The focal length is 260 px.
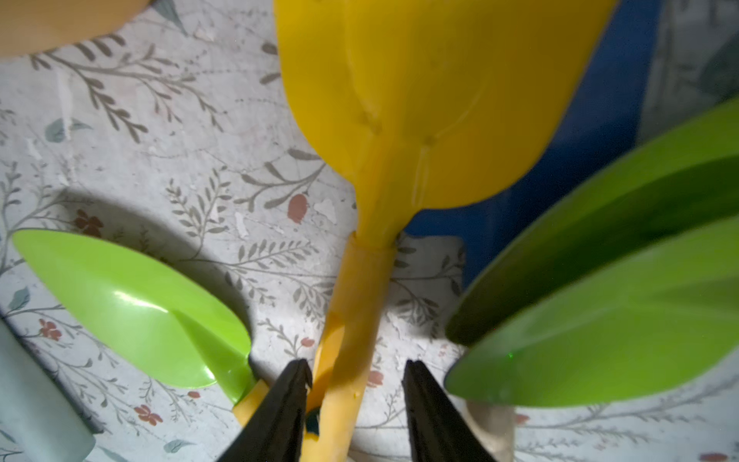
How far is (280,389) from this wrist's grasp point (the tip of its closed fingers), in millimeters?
32

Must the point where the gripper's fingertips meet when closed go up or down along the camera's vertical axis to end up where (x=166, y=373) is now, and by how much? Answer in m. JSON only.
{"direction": "down", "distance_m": 0.021}

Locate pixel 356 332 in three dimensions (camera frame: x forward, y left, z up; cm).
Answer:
(9.1, 0.0, -3.5)

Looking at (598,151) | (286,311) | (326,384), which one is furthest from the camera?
(286,311)

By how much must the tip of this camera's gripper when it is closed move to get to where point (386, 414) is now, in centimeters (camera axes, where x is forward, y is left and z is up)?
(3.4, -1.4, -3.7)

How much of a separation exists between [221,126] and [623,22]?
118 mm

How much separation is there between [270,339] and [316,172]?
81 millimetres

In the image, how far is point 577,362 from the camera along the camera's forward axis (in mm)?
79

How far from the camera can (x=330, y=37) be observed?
0.232 feet

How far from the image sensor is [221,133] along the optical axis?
3.75 inches

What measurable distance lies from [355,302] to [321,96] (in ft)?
0.20

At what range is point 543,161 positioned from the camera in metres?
0.07

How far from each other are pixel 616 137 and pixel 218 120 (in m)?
0.12

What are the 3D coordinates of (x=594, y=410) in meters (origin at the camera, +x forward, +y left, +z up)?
(0.108, -0.099, -0.071)

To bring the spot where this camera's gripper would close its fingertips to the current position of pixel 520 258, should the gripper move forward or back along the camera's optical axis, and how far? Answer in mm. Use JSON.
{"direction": "back", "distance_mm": 34}

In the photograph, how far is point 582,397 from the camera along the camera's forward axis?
3.36 inches

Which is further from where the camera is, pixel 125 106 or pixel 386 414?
pixel 386 414

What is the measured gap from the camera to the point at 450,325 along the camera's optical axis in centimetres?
6.8

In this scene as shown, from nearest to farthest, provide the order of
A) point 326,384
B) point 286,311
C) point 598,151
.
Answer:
point 598,151 → point 326,384 → point 286,311

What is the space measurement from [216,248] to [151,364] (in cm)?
7.7

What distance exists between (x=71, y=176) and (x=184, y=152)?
0.199ft

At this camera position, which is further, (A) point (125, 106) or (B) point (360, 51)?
(A) point (125, 106)

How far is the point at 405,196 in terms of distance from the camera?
0.08 metres

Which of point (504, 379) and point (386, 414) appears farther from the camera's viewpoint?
point (386, 414)

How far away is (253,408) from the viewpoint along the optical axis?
12.3 cm

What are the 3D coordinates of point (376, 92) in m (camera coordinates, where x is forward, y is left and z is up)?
(0.074, -0.005, 0.035)

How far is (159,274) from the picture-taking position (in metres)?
0.11
